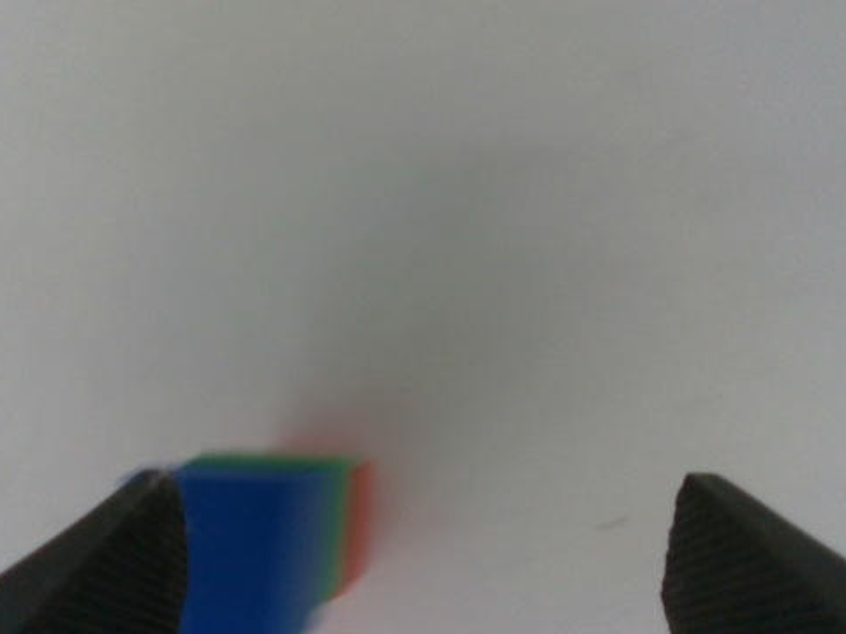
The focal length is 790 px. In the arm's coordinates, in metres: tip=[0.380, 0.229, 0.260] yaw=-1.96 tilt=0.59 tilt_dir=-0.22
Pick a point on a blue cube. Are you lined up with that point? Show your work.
Blue cube: at (245, 536)
Going straight down, the gripper lands at: (462, 515)
Offset right in the image ≈ -0.061 m
Offset up in the image ≈ -0.004 m
Image right, in the arm's axes = (cos(yaw), sin(yaw)) = (cos(-1.96), sin(-1.96)) = (-0.379, -0.925)
Image up, in the arm's axes = (-sin(yaw), cos(yaw)) = (0.925, -0.379)
Move = offset right × image right + offset up × image up = -0.061 × (-0.379, -0.925) + (-0.004) × (0.925, -0.379) = (0.019, 0.058) m
Goal = tip + move = (0.380, 0.229) + (0.019, 0.058) = (0.399, 0.287) m
Length of the move = √(0.019² + 0.058²) = 0.061 m
Lined up (within 0.02 m)? 0.061 ≥ 0.02, so no
